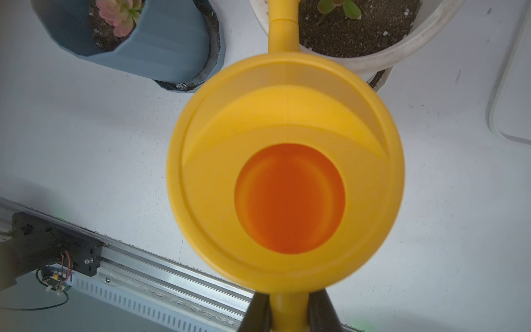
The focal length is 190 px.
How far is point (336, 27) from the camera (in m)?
0.177
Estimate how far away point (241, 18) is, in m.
0.282
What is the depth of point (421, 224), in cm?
28.2
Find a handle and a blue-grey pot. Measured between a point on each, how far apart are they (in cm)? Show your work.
Handle: at (281, 39), depth ≈ 9.4 cm
Blue-grey pot: at (164, 52), depth ≈ 21.0 cm
Offset in the image plane ≈ 14.4 cm
Depth offset = 21.0 − 9.4 = 11.6 cm
Total distance = √(offset in the image plane² + depth offset²) = √(14.4² + 11.6²) = 18.5 cm
